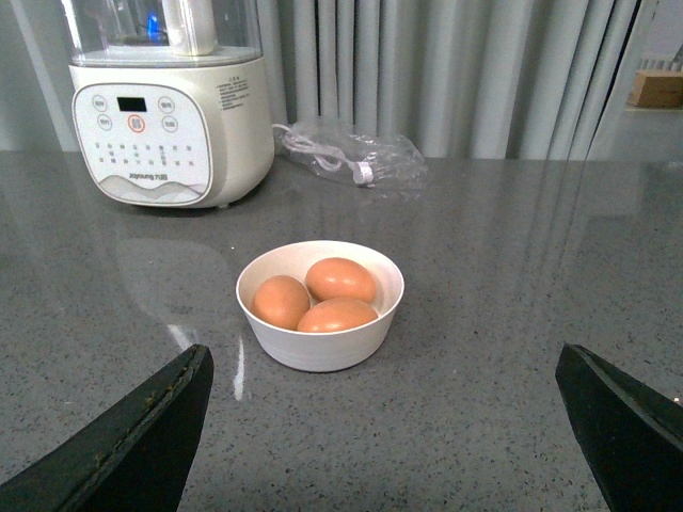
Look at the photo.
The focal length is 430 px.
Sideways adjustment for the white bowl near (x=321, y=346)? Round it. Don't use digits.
left two centimetres
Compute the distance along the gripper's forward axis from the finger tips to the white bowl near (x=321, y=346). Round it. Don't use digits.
thirteen centimetres
